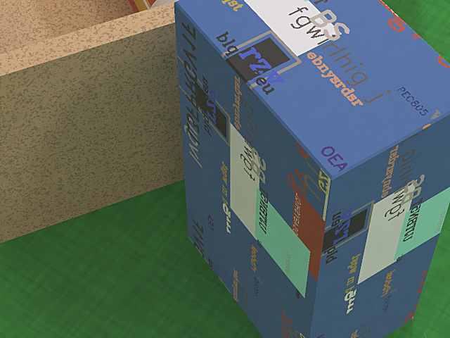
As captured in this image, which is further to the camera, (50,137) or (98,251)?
(98,251)

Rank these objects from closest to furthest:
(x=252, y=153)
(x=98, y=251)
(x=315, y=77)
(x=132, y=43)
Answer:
(x=315, y=77)
(x=252, y=153)
(x=132, y=43)
(x=98, y=251)

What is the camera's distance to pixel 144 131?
1.634 feet

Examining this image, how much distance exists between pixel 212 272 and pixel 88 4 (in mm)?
206

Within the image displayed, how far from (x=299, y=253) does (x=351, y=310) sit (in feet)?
0.18

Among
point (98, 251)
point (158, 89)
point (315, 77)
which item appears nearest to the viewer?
point (315, 77)

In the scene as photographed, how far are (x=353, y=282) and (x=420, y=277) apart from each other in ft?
0.19

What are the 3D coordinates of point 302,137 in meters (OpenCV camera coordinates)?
(0.027, -0.011, 0.345)

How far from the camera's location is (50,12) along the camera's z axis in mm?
616

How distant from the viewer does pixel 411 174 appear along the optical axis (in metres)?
0.37

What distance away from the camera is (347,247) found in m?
0.38

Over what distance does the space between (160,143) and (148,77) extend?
0.172 feet

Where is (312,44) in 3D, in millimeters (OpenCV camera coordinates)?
(32, -46, 371)

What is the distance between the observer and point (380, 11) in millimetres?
381

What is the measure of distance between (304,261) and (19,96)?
0.15m

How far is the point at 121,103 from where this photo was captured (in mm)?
475

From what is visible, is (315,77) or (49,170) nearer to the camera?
(315,77)

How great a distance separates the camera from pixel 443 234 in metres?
0.52

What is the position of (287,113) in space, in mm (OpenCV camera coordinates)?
(22, -19, 351)

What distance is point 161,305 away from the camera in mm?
498

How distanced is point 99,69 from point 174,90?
46mm

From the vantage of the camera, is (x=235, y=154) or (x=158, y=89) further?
(x=158, y=89)

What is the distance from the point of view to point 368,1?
0.38 metres
